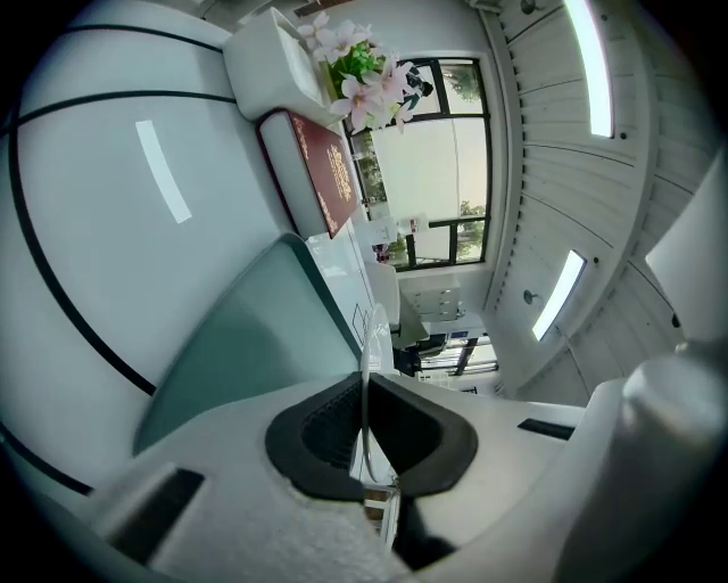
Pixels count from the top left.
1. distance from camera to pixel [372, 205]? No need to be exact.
From the viewpoint of this photo, pixel [372, 205] is 2.8m away.
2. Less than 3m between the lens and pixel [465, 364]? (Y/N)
N.
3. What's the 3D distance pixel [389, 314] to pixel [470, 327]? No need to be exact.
Straight-line distance, pixel [389, 314] to pixel [470, 327]: 4.1m.
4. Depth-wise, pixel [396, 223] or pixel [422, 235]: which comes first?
Depth-wise, of pixel [396, 223] and pixel [422, 235], the nearer is pixel [396, 223].
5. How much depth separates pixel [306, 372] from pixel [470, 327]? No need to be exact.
The camera's distance to pixel [470, 327] is greater than its distance to pixel [306, 372] by 3.7m.
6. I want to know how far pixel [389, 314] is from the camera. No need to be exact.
Measured from the camera, pixel [389, 314] is 0.9m away.
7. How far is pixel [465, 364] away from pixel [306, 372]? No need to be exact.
The estimated distance from pixel [306, 372] to pixel [465, 364] is 6.5m.
